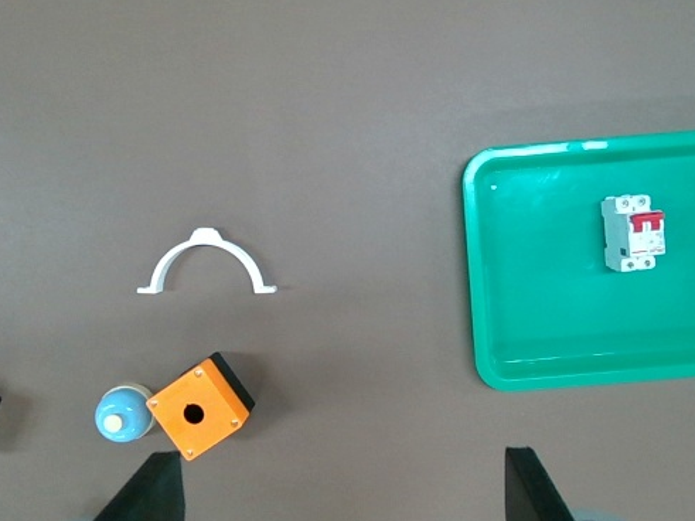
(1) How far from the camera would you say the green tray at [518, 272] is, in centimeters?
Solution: Around 60.5cm
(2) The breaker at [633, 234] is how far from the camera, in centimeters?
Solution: Around 52.5cm
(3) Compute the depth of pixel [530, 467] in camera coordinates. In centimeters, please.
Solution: Around 13.0cm
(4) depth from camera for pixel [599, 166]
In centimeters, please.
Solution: Around 58.8cm
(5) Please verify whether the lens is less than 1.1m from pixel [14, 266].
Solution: Yes
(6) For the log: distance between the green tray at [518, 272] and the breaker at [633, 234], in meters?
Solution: Around 0.127m
